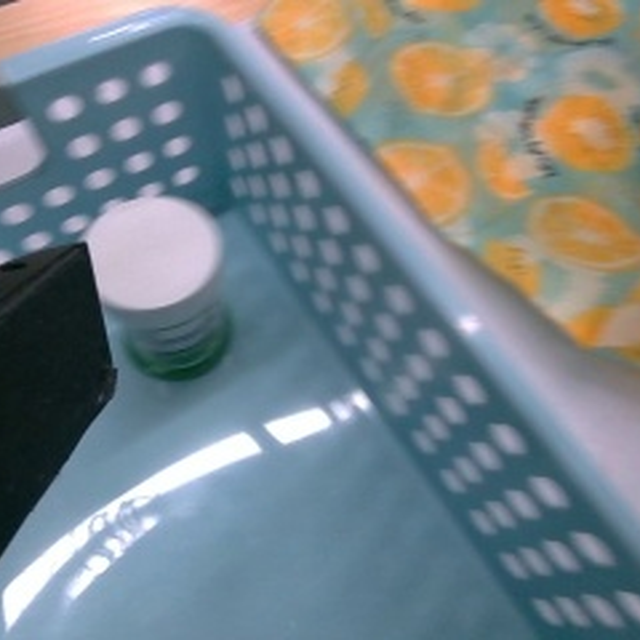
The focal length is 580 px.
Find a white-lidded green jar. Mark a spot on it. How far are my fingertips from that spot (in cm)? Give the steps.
Where the fingertips would meet: pixel (377, 294), depth ≈ 10.8 cm
White-lidded green jar: pixel (161, 284), depth ≈ 16.5 cm
Ahead = object depth - fingertip depth = 16.5 - 10.8 = 5.7 cm
Right of the fingertips ≈ -5.9 cm
Down from the fingertips ≈ -0.6 cm
Straight-line distance = sqrt(ahead^2 + right^2 + down^2) = sqrt(5.7^2 + (-5.9)^2 + (-0.6)^2) = 8.2 cm
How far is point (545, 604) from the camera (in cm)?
16.5
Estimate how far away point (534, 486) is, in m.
0.139
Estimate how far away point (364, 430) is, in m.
0.206
